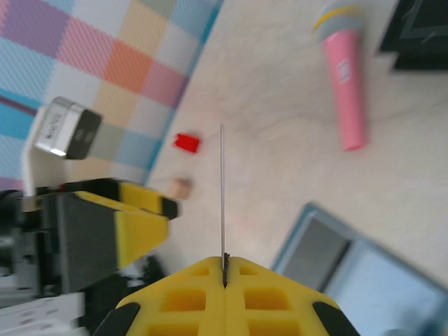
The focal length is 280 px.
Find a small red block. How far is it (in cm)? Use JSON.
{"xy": [187, 142], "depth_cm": 53.2}
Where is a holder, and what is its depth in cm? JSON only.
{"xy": [351, 269], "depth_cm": 26.9}
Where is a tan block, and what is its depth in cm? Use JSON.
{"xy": [180, 187], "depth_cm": 51.0}
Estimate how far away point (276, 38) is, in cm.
43.7
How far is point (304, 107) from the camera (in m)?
0.366
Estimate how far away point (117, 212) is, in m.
0.163
